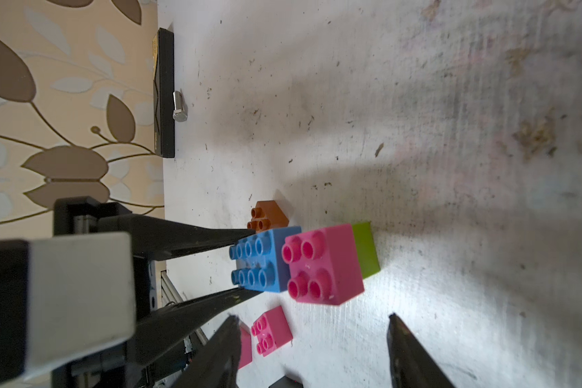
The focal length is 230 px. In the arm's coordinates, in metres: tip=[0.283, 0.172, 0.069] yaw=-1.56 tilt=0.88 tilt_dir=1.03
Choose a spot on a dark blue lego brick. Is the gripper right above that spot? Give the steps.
Dark blue lego brick: at (260, 272)
Where the gripper would land: (391, 286)
Gap right in the image ≈ -0.061 m
Gap up in the image ≈ 0.005 m
Image right, in the arm's axes = (cos(yaw), sin(yaw)) = (cos(-1.56), sin(-1.56)) = (0.011, -1.000)
Image up, in the arm's axes = (-sin(yaw), cos(yaw)) = (1.000, 0.011)
Move = gap right × image right + gap up × image up = -0.061 × (0.011, -1.000) + 0.005 × (1.000, 0.011) = (0.004, 0.061) m
Goal = tip + move = (0.283, 0.172) + (0.004, 0.061) = (0.287, 0.233) m
Distance to move = √(0.004² + 0.061²) = 0.061 m
Lined up (within 0.02 m)? 0.061 ≥ 0.02, so no
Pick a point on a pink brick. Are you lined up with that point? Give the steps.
Pink brick: at (320, 254)
Where the gripper would land: (391, 286)
Gap right in the image ≈ -0.008 m
Gap up in the image ≈ 0.026 m
Image right, in the arm's axes = (cos(yaw), sin(yaw)) = (cos(-1.56), sin(-1.56)) = (0.011, -1.000)
Image up, in the arm's axes = (-sin(yaw), cos(yaw)) = (1.000, 0.011)
Move = gap right × image right + gap up × image up = -0.008 × (0.011, -1.000) + 0.026 × (1.000, 0.011) = (0.026, 0.008) m
Goal = tip + move = (0.283, 0.172) + (0.026, 0.008) = (0.309, 0.180) m
Distance to move = √(0.026² + 0.008²) = 0.027 m
Lined up (within 0.02 m)? 0.027 ≥ 0.02, so no
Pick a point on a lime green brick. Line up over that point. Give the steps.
Lime green brick: at (367, 258)
Where the gripper would land: (391, 286)
Gap right in the image ≈ -0.011 m
Gap up in the image ≈ 0.015 m
Image right, in the arm's axes = (cos(yaw), sin(yaw)) = (cos(-1.56), sin(-1.56)) = (0.011, -1.000)
Image up, in the arm's axes = (-sin(yaw), cos(yaw)) = (1.000, 0.011)
Move = gap right × image right + gap up × image up = -0.011 × (0.011, -1.000) + 0.015 × (1.000, 0.011) = (0.015, 0.011) m
Goal = tip + move = (0.283, 0.172) + (0.015, 0.011) = (0.298, 0.183) m
Distance to move = √(0.015² + 0.011²) = 0.019 m
Lined up before the move (within 0.02 m)? 0.019 < 0.02, so yes
